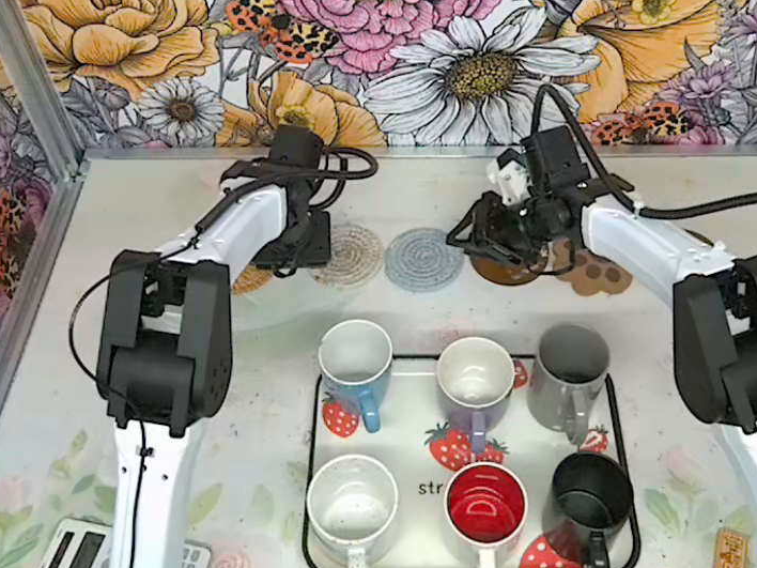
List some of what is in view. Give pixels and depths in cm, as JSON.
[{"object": "grey mug", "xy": [572, 356], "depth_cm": 90.8}, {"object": "black mug", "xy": [593, 492], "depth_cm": 88.0}, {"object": "blue floral mug", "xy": [354, 355], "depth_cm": 94.2}, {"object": "red interior white mug", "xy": [485, 504], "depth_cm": 87.1}, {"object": "strawberry print serving tray", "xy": [431, 466], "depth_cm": 92.7}, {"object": "purple white mug", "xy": [477, 372], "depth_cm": 93.1}]
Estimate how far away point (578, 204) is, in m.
0.843
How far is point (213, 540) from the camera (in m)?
0.869
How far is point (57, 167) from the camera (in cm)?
126.2
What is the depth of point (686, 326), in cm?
68.4
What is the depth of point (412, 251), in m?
1.115
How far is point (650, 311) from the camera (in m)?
1.069
